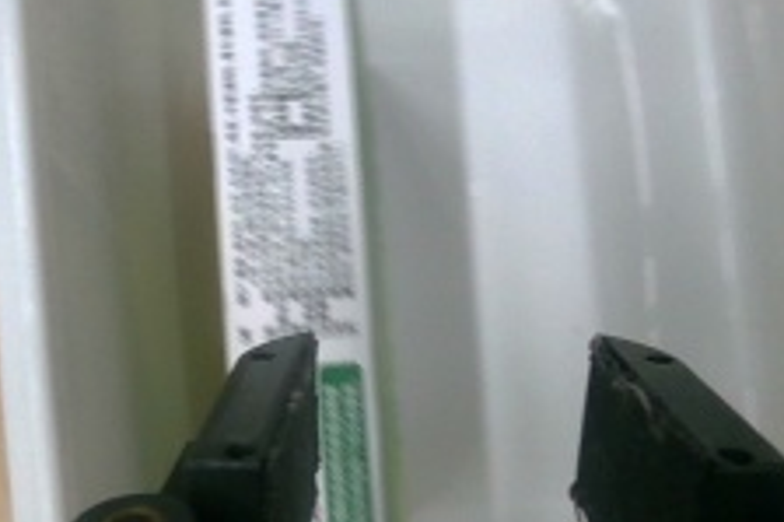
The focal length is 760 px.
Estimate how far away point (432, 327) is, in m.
0.24
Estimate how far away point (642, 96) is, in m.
0.24
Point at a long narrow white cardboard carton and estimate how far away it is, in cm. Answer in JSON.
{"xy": [292, 239], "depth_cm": 14.0}
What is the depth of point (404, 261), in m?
0.24
